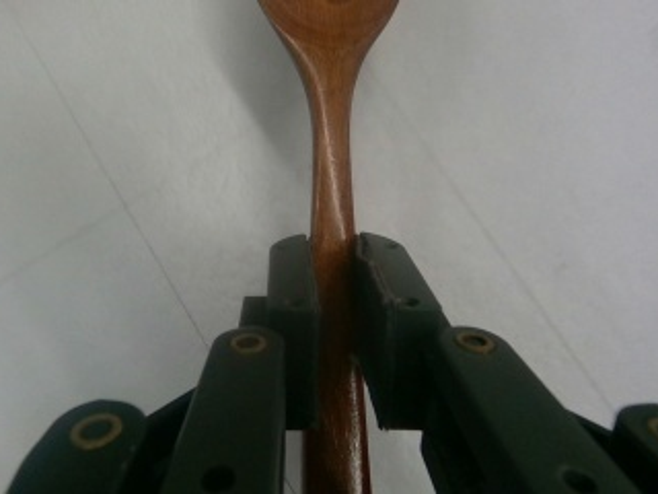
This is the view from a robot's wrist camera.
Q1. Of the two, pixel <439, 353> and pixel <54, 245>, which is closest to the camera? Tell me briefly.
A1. Going with pixel <439, 353>.

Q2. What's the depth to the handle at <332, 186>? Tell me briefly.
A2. Looks like 4.0 inches.

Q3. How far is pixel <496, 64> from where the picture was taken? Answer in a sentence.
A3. Pixel <496, 64> sits about 5.9 inches away.

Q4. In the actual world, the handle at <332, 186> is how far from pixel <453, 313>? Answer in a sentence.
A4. The distance is about 2.5 inches.

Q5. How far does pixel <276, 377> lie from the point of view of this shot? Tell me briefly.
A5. Approximately 2.5 inches.

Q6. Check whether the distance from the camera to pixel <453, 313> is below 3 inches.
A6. no

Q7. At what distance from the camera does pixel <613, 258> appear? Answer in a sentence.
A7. It's 5.7 inches away.

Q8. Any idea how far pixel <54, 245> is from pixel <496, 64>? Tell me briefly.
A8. 6.1 inches or so.

